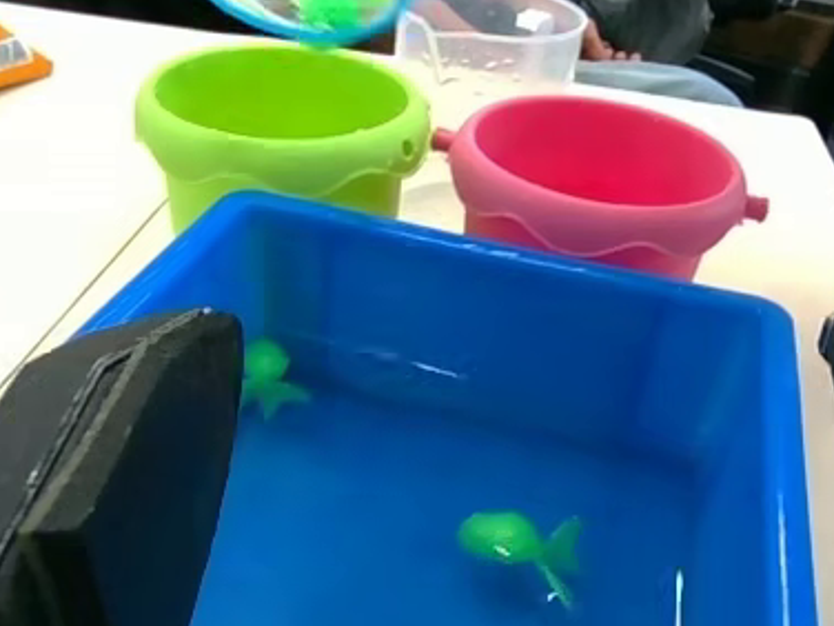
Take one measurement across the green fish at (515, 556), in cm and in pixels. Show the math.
True size ≈ 3.2 cm
Edge pixels: (467, 551), (575, 563)
Apparent size = √((575 − 467)² + (563 − 551)²) = 109 px
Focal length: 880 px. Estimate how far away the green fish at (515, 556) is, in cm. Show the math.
Distance from the camera = focal length × true size ÷ apparent size = 880 × 3.2 ÷ 109 = 25.8 cm
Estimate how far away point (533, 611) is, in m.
0.24
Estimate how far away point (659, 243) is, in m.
0.29
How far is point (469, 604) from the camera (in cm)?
24.3
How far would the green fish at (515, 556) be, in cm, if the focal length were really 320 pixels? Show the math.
Distance from the camera = focal length × true size ÷ apparent size = 320 × 3.2 ÷ 109 = 9.4 cm
